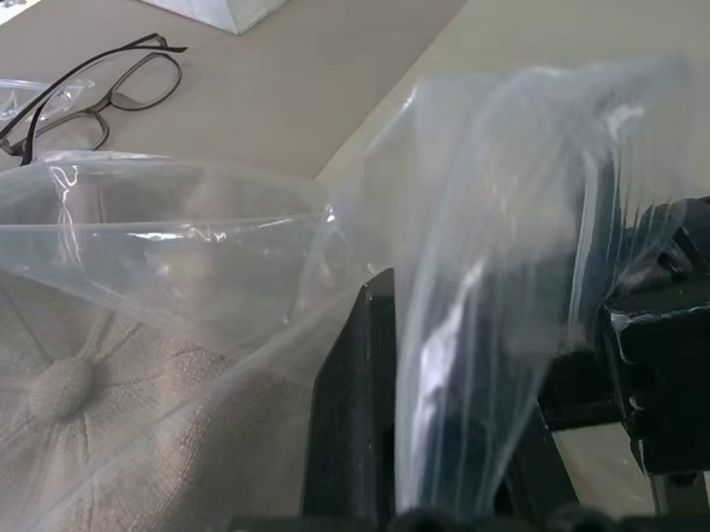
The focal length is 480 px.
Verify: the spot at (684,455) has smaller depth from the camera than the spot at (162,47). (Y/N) Y
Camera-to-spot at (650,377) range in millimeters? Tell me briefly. The depth is 76 millimeters.
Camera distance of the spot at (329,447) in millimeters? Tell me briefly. That's 64 millimeters.
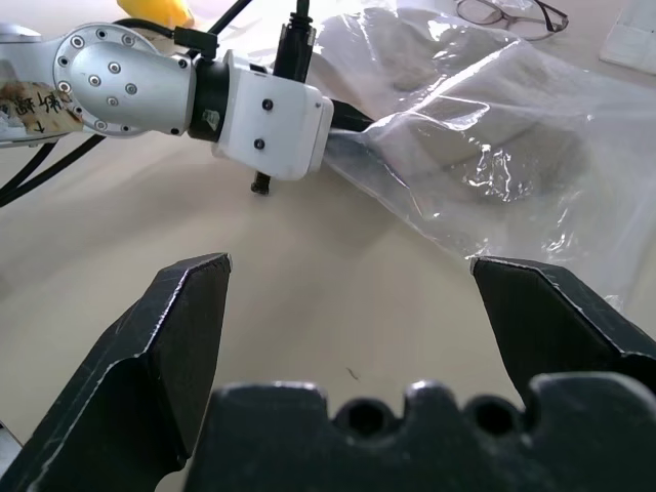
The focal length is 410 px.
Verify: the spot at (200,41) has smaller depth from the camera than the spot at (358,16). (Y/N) Y
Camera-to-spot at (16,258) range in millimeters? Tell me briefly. The depth is 234 millimeters.
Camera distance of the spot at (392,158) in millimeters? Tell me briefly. That's 233 millimeters.
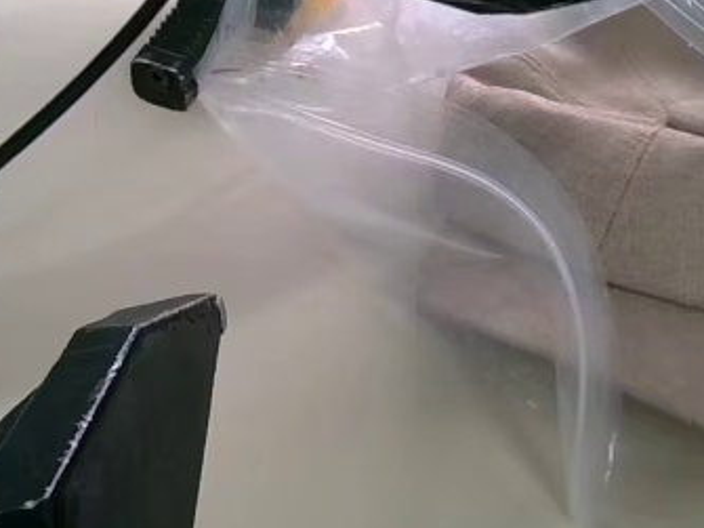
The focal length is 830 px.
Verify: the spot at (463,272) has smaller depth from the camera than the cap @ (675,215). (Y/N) N
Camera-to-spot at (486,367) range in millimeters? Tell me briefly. The depth is 232 millimeters.
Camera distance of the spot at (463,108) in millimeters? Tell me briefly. That's 234 millimeters.
